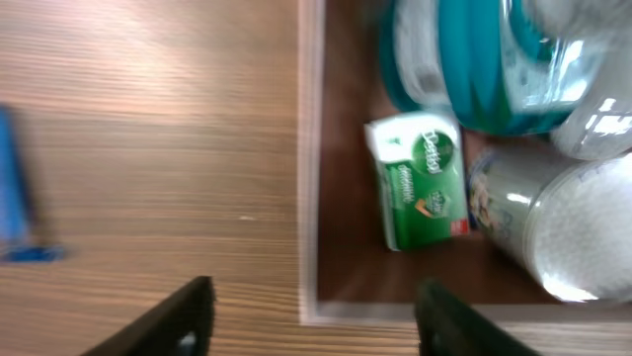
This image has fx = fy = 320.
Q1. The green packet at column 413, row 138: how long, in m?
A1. 0.088

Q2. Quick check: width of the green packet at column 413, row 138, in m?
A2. 0.055

